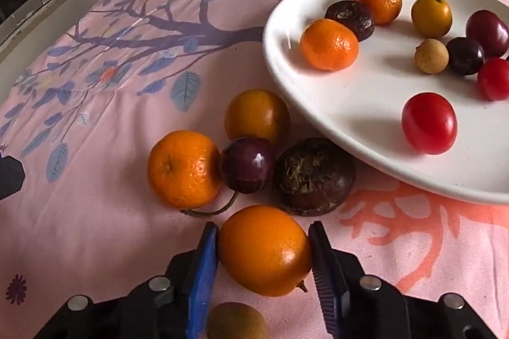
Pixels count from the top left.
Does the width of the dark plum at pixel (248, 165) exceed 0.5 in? Yes
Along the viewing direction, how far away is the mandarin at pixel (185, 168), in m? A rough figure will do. 0.13 m
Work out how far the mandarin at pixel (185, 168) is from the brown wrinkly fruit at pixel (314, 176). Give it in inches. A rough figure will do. 2 in
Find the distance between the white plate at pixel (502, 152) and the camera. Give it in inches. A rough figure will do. 5 in
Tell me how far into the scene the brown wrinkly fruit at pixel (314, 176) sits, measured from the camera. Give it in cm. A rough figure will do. 13 cm
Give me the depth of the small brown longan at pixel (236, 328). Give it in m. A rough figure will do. 0.10 m
